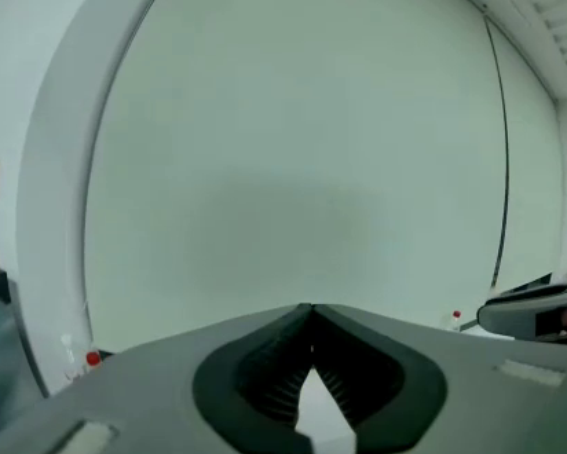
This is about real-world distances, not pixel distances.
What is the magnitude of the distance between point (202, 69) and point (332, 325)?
2.092 ft

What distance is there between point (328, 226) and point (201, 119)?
17.52 inches

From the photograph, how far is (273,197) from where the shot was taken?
0.536 meters

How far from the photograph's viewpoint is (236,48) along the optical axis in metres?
0.459

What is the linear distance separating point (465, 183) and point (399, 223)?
41.6 cm

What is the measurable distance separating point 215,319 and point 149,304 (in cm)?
18.5

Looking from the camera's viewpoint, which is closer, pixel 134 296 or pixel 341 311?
pixel 341 311

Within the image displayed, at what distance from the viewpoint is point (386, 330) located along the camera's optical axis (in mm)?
78

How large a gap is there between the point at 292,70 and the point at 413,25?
0.653 m

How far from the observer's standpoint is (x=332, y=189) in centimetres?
56.1

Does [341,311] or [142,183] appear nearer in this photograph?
[341,311]

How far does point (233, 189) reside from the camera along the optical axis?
1.689 feet

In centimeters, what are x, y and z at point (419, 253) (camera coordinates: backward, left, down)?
(-65.5, -48.2, 10.6)

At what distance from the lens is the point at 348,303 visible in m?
0.625

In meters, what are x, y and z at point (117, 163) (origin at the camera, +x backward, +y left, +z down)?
(-0.453, 0.432, -0.154)

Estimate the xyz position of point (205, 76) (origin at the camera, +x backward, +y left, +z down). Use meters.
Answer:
(-0.459, 0.217, -0.393)

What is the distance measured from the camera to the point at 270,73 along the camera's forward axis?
0.486m

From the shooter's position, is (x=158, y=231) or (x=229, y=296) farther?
(x=229, y=296)

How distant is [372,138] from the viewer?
563 mm

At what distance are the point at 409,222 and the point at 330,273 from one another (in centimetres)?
32.3

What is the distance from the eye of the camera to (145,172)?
18.50 inches
